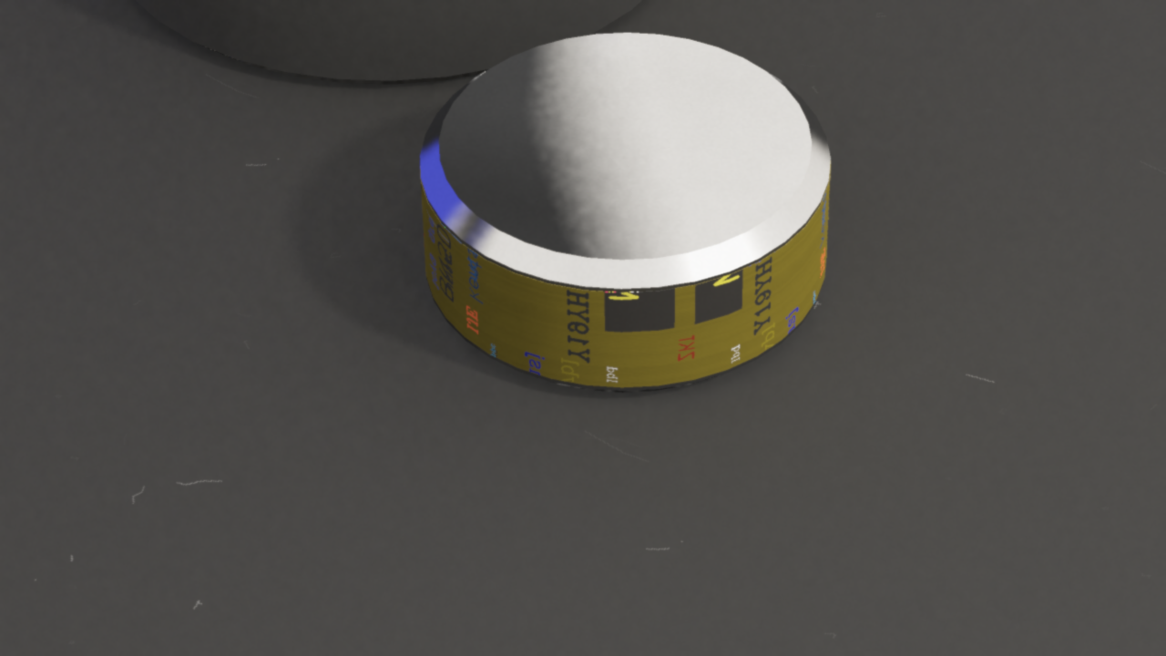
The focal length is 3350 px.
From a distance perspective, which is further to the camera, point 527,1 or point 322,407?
point 527,1

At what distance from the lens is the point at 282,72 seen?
0.767m

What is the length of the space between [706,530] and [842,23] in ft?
0.570

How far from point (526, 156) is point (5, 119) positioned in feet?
0.454

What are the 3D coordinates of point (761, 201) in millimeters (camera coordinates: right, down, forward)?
(36, -25, 676)

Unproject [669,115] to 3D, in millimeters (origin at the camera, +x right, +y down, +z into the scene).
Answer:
(18, -44, 698)

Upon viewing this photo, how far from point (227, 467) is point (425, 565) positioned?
0.162ft

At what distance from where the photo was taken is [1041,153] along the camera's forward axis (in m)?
0.744

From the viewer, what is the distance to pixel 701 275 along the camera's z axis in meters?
0.664

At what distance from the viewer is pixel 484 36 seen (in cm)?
75.8

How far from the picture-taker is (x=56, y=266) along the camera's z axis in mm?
718

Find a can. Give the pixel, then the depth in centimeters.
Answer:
(625, 211), 67.4 centimeters

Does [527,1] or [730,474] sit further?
[527,1]

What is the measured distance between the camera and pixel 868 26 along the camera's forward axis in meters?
0.782

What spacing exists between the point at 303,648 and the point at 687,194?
123 millimetres

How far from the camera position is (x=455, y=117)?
0.699 m

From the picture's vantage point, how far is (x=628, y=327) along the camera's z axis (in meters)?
0.669

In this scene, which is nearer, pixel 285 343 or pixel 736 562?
pixel 736 562
